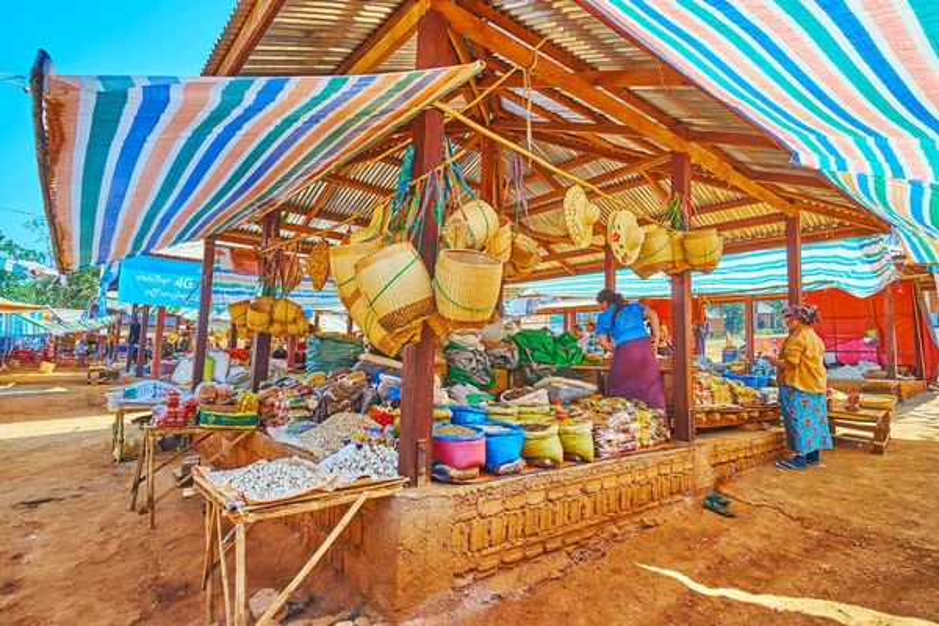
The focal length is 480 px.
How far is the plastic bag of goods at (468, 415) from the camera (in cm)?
368.2
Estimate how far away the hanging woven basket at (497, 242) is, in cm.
337.9
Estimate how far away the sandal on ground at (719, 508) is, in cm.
436.7
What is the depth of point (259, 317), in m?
5.688
